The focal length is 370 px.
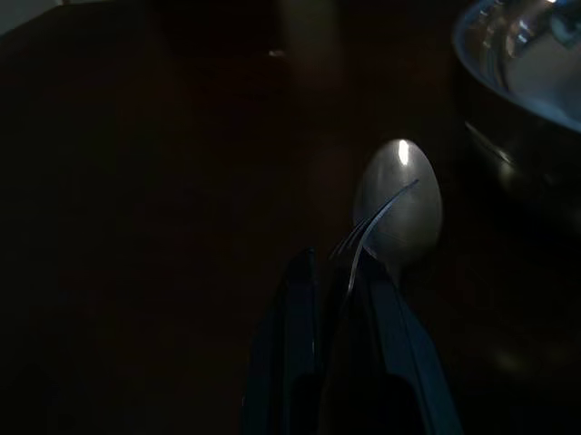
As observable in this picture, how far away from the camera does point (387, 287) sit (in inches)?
3.27

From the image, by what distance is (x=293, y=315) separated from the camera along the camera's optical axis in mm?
76

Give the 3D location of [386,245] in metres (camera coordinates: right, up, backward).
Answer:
(0.033, -0.011, -0.126)

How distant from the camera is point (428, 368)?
2.70 inches

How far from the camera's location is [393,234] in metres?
0.126

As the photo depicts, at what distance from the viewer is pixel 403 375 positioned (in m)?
0.067

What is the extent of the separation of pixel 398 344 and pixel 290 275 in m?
0.029

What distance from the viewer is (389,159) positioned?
0.136 metres

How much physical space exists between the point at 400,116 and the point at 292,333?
0.588 ft

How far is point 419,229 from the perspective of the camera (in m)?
0.127

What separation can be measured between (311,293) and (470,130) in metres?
0.101

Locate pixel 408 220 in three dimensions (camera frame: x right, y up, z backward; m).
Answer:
(0.040, -0.002, -0.126)

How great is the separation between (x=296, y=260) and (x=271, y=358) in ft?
0.102

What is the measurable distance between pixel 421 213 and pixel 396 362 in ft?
0.227

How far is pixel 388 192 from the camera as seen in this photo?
0.129m

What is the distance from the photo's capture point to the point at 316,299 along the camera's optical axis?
7.9cm

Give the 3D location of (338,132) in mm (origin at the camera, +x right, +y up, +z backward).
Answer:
(29, 50, -229)
